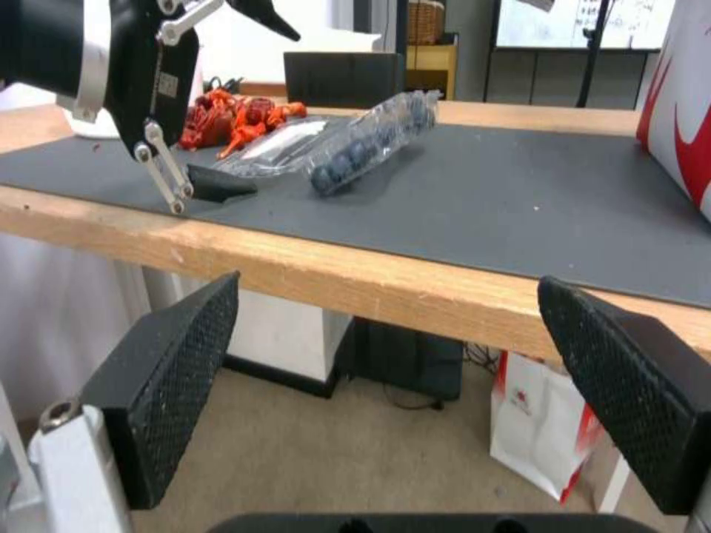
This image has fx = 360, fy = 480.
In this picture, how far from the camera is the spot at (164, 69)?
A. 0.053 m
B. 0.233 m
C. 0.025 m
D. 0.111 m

B. 0.233 m

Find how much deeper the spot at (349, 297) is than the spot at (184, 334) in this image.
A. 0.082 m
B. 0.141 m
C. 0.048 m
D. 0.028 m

B. 0.141 m

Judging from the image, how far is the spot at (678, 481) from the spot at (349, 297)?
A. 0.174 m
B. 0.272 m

A. 0.174 m

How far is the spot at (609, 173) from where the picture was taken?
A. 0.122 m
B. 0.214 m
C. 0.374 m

C. 0.374 m

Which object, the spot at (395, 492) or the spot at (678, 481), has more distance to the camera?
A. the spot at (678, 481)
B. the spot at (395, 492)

B. the spot at (395, 492)

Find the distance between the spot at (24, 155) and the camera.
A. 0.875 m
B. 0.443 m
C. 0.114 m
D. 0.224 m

B. 0.443 m

